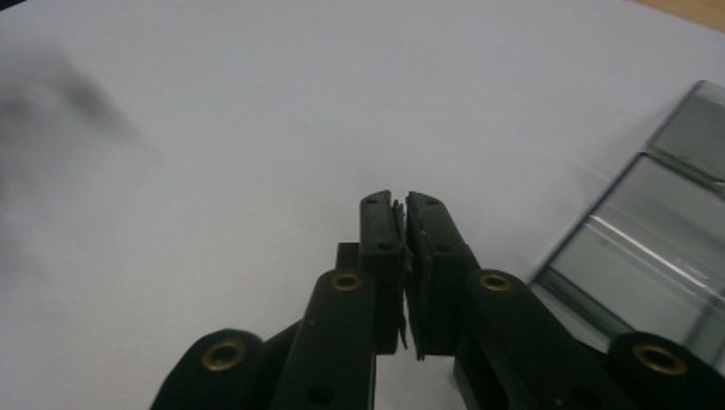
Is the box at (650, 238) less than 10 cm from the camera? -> no
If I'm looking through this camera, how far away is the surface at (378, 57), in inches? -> 10.5 in
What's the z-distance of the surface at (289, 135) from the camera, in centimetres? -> 23.2 cm
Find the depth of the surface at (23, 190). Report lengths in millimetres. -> 222 mm
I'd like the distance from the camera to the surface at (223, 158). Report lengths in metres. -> 0.226 m
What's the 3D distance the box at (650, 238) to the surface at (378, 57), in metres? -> 0.197 m
